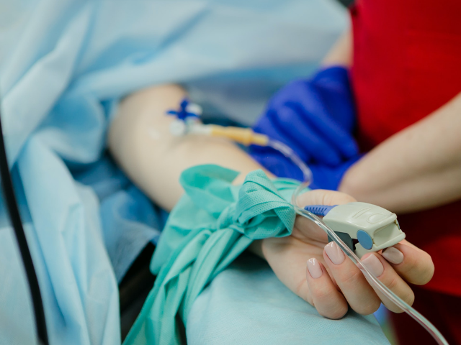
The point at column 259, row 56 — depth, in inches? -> 26in
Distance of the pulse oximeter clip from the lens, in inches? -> 12in
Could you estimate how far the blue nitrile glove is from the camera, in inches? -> 21in
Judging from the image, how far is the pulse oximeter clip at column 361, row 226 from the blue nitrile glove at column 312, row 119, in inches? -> 9in
